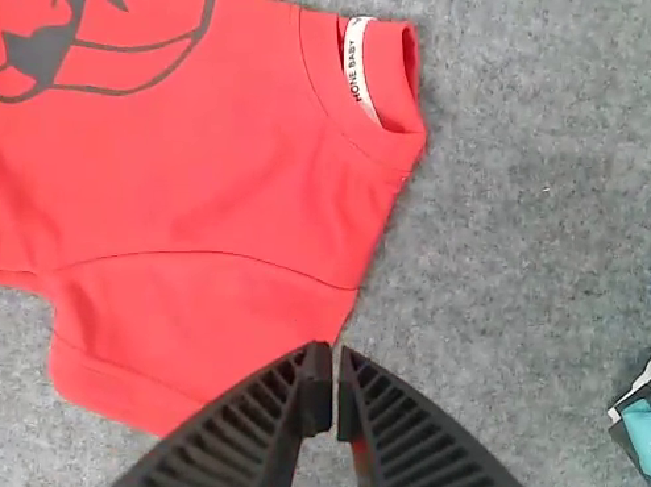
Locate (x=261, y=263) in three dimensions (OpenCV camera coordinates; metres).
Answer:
(-0.028, 0.009, 0.260)

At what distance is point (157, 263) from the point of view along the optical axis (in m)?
0.265

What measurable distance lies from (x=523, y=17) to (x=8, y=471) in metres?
0.314

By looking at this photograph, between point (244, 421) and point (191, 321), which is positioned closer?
point (244, 421)

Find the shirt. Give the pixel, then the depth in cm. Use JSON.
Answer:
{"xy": [175, 184], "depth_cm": 26.5}

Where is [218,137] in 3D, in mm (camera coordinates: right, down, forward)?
(-46, -46, 262)

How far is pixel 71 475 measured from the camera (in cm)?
27.6

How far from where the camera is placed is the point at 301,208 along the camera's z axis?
0.256 metres

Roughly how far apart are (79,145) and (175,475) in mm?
212

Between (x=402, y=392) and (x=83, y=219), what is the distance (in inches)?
7.79

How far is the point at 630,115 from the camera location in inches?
10.92

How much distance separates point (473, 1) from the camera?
27.7cm

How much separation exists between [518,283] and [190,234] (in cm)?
15.3

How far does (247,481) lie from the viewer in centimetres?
9.0

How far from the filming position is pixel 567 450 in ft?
0.915

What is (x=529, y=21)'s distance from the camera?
27.7 cm

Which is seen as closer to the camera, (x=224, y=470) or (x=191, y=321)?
(x=224, y=470)
